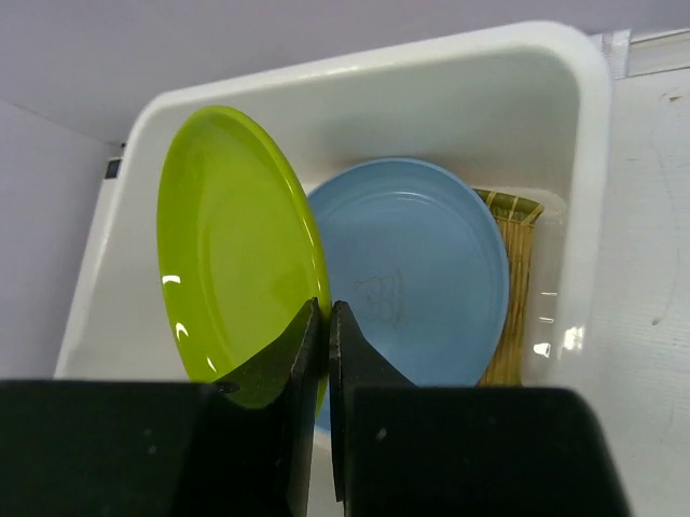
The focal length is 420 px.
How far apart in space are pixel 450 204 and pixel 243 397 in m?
0.235

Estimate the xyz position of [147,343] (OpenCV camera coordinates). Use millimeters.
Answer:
(-174, 69, 369)

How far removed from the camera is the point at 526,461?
1.19 inches

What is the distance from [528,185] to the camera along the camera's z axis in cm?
28.6

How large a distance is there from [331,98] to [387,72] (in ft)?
0.161

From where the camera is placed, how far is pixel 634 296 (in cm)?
27.8

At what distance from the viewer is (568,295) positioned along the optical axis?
149 mm

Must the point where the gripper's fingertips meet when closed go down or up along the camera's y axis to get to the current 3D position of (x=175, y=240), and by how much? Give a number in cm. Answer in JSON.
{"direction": "up", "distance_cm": 3.0}

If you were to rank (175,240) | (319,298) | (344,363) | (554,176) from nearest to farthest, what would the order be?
(344,363)
(319,298)
(175,240)
(554,176)

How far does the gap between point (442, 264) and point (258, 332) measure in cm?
13.7

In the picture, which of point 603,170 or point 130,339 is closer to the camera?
point 603,170

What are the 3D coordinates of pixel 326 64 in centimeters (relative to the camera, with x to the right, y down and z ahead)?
(-1.1, -11.3, 23.6)

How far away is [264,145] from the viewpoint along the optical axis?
152 millimetres

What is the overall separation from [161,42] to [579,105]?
40.7 centimetres

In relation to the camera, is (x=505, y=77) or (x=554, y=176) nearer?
(x=505, y=77)

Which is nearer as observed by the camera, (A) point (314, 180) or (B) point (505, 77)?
(B) point (505, 77)

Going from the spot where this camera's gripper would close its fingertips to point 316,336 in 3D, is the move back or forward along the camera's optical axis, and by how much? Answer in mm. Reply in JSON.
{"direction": "back", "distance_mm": 42}

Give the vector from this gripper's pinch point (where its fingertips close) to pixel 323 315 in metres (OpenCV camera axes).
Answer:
(0.000, -0.001, -0.018)

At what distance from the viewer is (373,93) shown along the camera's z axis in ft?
0.779

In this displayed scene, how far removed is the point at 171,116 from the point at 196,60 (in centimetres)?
14.9

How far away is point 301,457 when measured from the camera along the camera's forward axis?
71 millimetres

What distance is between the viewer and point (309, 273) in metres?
0.141

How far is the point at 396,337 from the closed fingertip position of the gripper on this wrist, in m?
0.152

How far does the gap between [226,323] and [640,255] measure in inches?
10.65

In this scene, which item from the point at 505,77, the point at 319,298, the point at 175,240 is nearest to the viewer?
the point at 319,298

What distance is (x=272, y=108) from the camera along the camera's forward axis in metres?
0.286

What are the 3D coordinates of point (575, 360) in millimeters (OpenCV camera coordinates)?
(79, 33, 144)
